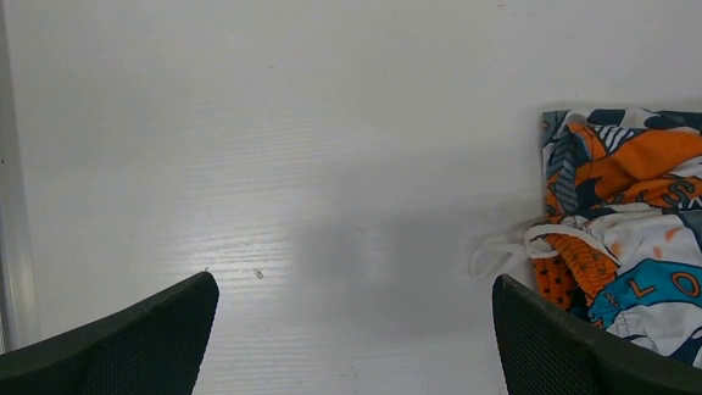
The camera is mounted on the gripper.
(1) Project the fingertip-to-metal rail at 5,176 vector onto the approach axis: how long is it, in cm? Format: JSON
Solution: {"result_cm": 15.4}
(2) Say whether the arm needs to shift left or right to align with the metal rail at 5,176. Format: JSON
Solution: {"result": "left"}
